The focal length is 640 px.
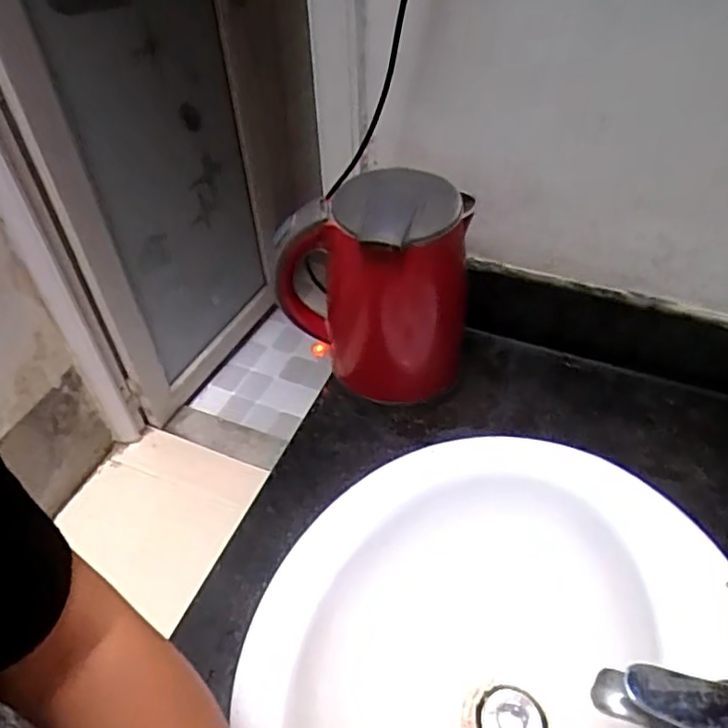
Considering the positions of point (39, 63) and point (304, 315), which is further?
point (39, 63)

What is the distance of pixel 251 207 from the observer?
1.57 m

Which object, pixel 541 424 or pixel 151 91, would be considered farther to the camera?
pixel 151 91

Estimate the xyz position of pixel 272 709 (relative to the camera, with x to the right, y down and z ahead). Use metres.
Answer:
(-0.081, 0.304, 0.566)

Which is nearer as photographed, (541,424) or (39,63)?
(541,424)

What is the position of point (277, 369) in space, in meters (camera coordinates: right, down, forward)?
(-0.228, 0.013, 1.699)

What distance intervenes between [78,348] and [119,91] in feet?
1.66

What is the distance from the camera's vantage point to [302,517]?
656mm

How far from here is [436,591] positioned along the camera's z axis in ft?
2.25

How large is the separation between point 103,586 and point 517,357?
58.3 centimetres

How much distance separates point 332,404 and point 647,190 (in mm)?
404

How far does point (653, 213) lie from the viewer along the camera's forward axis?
2.169ft

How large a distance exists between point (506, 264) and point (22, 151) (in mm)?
803

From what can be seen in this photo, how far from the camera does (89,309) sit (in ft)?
4.18

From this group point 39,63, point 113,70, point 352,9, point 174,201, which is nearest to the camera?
point 352,9

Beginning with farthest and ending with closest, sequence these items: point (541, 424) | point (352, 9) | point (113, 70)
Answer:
point (113, 70)
point (541, 424)
point (352, 9)

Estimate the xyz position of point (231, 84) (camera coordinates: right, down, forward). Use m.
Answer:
(-0.284, -0.598, 1.381)

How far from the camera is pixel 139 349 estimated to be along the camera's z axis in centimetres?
140.3

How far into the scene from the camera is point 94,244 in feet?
3.95

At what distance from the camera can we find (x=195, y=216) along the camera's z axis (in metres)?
1.42

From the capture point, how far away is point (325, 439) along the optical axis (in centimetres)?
71.8

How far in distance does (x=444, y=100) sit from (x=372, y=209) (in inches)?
6.70

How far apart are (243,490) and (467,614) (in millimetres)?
861
